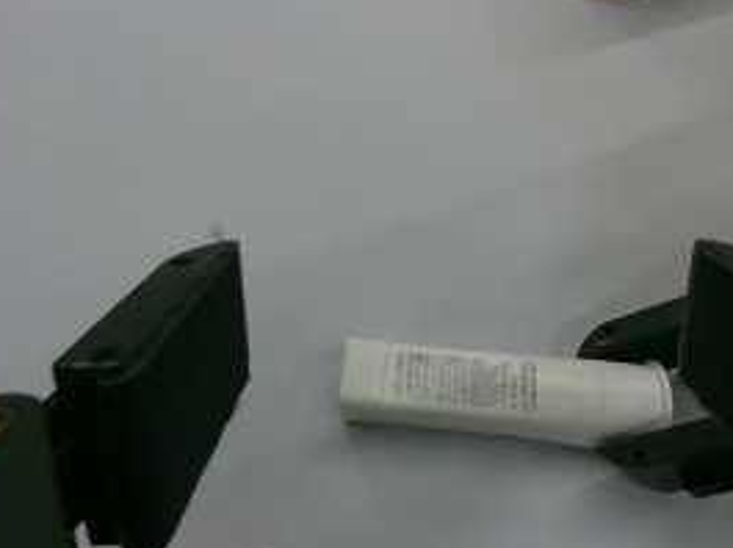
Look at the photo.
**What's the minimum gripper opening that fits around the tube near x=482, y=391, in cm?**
Somewhere near 2.1 cm.

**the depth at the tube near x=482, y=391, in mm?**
About 160 mm from the camera.

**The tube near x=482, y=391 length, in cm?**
About 8.8 cm.

